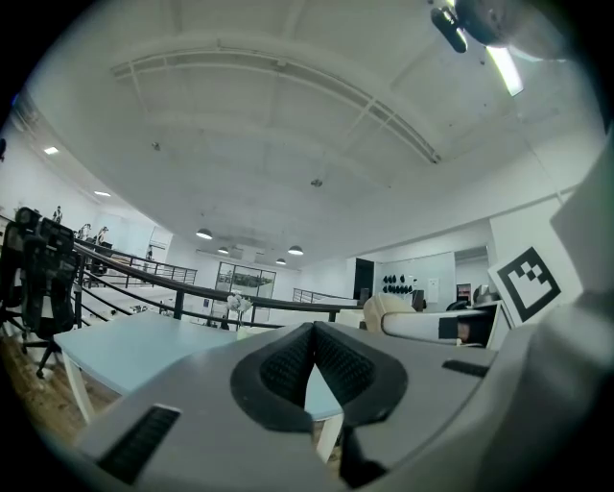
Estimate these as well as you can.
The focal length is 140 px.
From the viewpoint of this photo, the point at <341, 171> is 8.9 feet away.
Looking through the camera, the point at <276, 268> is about 22.9 feet away.
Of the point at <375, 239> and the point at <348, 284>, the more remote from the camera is the point at <348, 284>.
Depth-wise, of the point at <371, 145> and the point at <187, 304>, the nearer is the point at <371, 145>.
